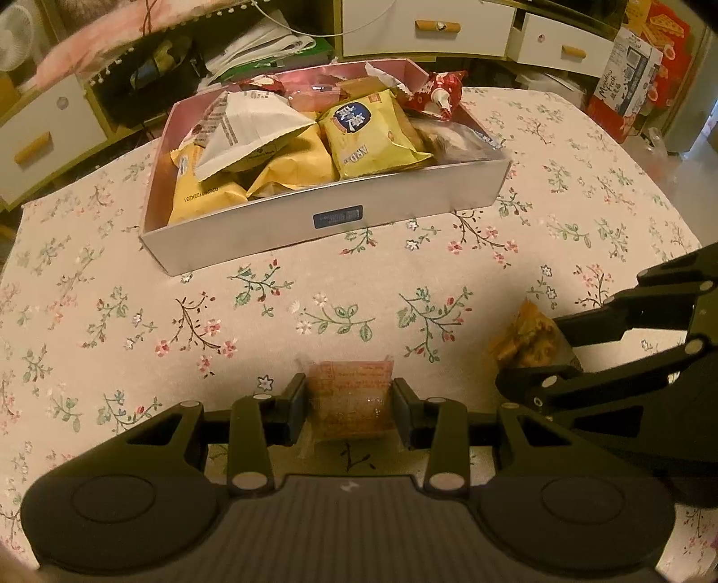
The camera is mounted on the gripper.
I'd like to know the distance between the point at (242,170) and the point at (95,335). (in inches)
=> 6.0 inches
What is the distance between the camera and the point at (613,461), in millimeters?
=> 52 millimeters
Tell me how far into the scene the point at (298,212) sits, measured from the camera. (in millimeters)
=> 194 millimeters
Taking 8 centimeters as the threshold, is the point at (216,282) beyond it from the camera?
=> yes
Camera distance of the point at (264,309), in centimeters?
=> 19.7 centimeters
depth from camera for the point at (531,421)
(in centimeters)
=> 7.9 centimeters
